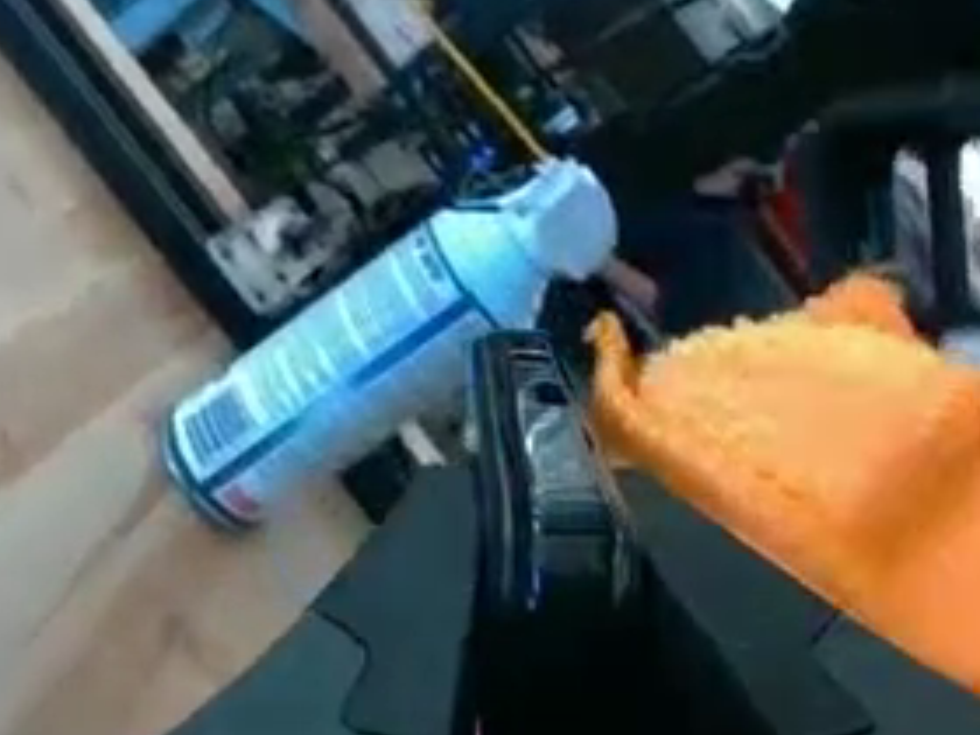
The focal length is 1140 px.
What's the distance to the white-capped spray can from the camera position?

0.474 m

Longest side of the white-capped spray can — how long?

0.219 m

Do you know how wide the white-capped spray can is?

0.065 m

